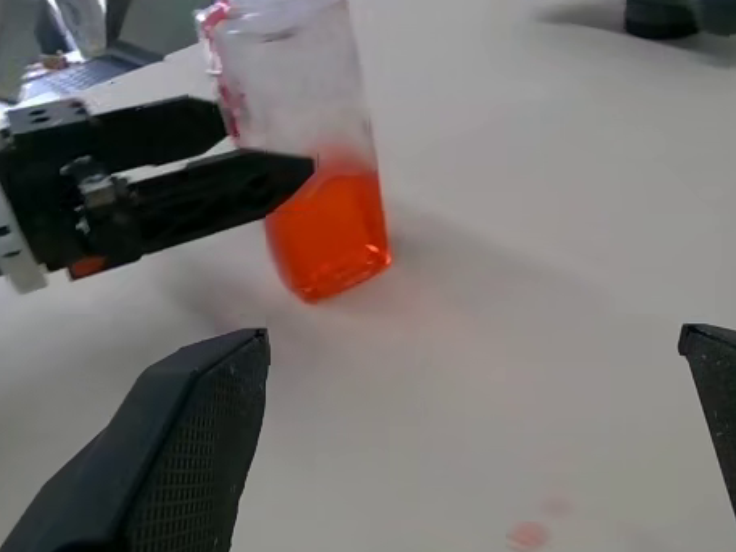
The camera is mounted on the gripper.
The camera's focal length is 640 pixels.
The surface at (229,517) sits 8.4 cm from the camera.
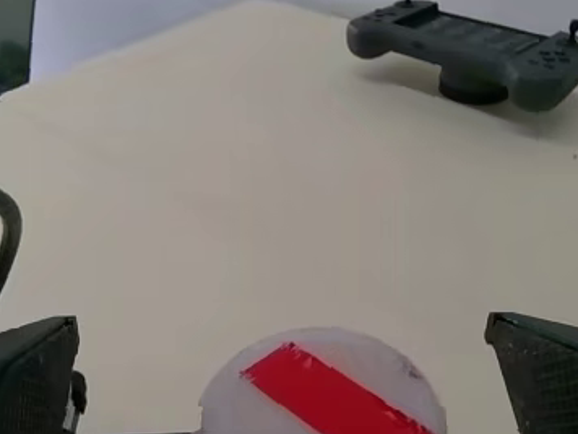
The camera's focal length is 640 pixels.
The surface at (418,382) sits 9.4 cm from the camera.
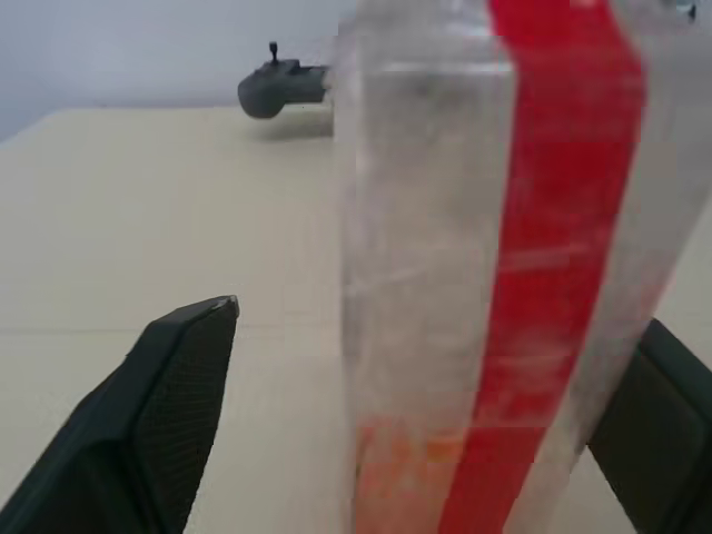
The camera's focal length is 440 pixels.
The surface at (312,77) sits 41.8 cm from the camera.
